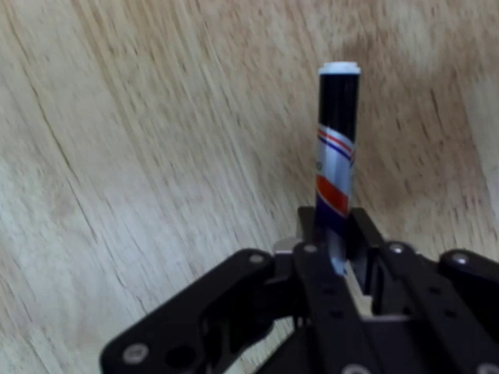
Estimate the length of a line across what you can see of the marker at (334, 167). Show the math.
Actual size ≈ 1.4 cm
Edge pixels: (316, 166), (352, 168)
Apparent size = sqrt((352 - 316)^2 + (168 - 166)^2) = 36 px
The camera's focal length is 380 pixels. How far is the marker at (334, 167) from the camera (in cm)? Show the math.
Distance = focal length * actual size / apparent size = 380 * 1.4 / 36 = 14.8 cm
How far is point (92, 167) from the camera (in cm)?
21.2
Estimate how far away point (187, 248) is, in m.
0.215
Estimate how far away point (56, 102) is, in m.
0.206
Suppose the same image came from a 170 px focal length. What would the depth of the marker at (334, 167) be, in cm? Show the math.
Distance = focal length * actual size / apparent size = 170 * 1.4 / 36 = 6.6 cm
